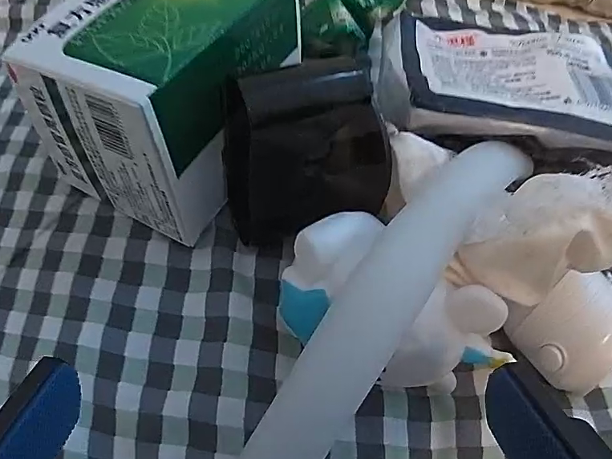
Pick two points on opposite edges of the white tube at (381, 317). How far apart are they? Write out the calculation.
Actual span ~ 2.2 cm
Opposite edges: (341, 288), (404, 334)
Span in the image = sqrt((404 - 341)**2 + (334 - 288)**2) = 78 px
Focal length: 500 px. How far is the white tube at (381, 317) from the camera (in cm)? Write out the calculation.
Distance = focal length * actual span / span in the image = 500 * 2.2 / 78 = 14.1 cm
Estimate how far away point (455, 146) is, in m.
0.178
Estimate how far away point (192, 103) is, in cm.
15.2
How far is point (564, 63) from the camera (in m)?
0.183
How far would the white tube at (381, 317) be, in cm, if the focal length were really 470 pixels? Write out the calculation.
Distance = focal length * actual span / span in the image = 470 * 2.2 / 78 = 13.3 cm
